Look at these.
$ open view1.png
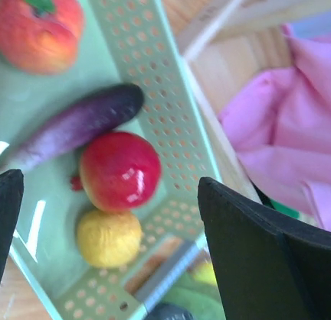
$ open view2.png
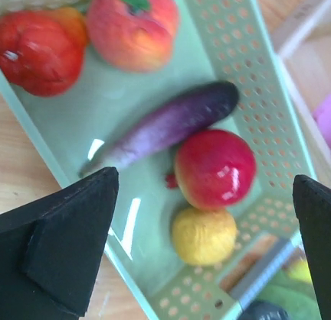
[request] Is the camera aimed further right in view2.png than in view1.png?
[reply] no
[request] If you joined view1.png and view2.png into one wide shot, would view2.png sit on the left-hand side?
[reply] yes
